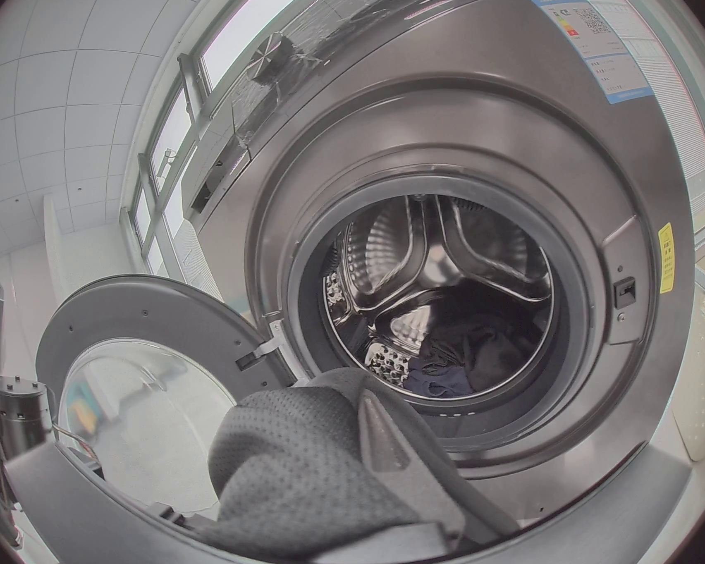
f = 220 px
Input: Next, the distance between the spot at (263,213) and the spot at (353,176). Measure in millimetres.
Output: approx. 118mm
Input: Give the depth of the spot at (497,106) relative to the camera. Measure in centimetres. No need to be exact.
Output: approx. 10cm
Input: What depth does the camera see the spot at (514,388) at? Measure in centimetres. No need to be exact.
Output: approx. 21cm
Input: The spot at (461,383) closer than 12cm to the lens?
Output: nope
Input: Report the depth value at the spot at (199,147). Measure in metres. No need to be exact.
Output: approx. 0.24m
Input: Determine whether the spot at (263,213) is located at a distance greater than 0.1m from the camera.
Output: yep
